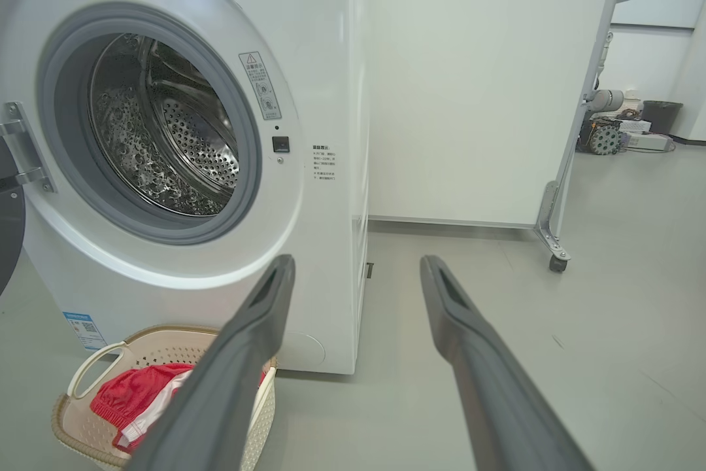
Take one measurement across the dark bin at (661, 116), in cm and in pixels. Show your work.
Physical size ≈ 28.3 cm
Endpoints: (641, 114), (676, 119)
Size in pixels = √((676 - 641)² + (119 - 114)²) = 35 px
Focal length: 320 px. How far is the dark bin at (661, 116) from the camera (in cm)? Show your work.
Distance from the camera = focal length · physical size / size in pixels = 320 · 28.3 / 35 = 258.7 cm
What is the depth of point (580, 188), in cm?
154.8
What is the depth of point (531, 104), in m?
0.875
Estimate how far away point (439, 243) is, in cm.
112.1
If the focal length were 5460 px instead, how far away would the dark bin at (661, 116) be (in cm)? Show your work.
Distance from the camera = focal length · physical size / size in pixels = 5460 · 28.3 / 35 = 4414.8 cm
